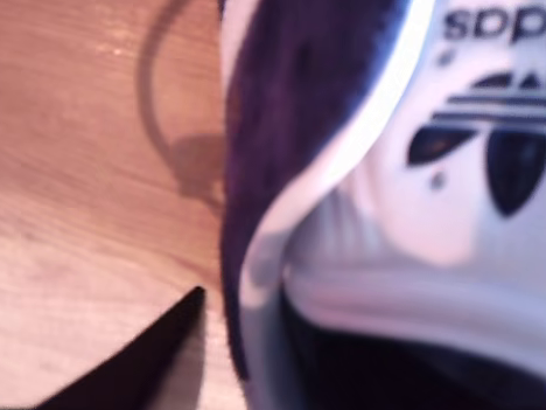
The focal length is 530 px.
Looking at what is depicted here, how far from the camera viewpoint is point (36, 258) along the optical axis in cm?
17.3

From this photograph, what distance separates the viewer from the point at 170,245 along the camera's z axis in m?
0.166

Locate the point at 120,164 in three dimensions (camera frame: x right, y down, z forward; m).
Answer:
(-0.045, -0.012, 0.155)

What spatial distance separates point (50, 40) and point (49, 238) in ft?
0.210

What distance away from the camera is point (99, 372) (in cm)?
8.9

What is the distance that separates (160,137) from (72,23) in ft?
0.122

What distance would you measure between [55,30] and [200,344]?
9.0cm

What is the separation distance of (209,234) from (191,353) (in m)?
0.057

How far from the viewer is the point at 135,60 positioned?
0.140 metres

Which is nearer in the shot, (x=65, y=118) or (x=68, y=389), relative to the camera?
(x=68, y=389)

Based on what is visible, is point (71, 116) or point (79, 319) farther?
point (79, 319)

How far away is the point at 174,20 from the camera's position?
134 millimetres

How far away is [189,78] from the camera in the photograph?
141 millimetres

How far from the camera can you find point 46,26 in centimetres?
13.8

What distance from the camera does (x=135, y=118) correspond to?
0.485 ft

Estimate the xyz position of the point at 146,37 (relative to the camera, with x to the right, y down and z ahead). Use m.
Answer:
(-0.033, -0.044, 0.137)

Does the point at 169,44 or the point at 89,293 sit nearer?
the point at 169,44

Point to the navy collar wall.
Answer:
(327, 84)
